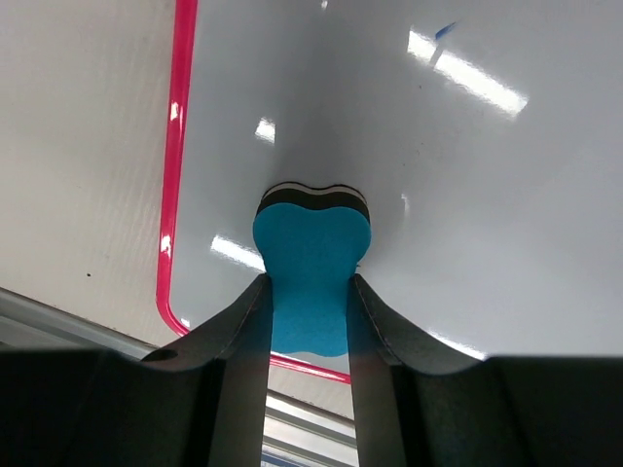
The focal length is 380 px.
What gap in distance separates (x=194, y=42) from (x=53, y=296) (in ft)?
0.474

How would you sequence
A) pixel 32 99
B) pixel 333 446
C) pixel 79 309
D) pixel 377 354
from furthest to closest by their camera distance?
pixel 333 446
pixel 79 309
pixel 32 99
pixel 377 354

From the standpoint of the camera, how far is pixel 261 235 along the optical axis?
13.1cm

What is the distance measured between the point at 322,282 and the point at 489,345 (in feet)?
0.304

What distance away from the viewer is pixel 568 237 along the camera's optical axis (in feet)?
0.467

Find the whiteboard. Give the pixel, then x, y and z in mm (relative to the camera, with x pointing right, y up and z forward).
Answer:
(467, 175), at (54, 22, 133)

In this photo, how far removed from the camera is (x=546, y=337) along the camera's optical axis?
0.170 metres

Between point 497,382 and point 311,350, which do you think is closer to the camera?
point 497,382

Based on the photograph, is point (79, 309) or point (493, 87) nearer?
point (493, 87)

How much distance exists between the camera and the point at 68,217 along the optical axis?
159 mm

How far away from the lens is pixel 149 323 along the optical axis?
19.0 cm

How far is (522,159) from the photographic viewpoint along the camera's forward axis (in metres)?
0.128

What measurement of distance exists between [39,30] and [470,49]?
135mm

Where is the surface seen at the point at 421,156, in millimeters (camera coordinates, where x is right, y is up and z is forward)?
(38, 28, 131)

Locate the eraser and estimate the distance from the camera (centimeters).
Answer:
(311,263), 13.7 centimeters

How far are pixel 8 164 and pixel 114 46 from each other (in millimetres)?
70

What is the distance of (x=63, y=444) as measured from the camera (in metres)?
0.029

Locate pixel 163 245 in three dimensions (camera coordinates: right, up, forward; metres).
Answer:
(-0.064, -0.003, 0.162)

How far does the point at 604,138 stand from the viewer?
12.2 centimetres
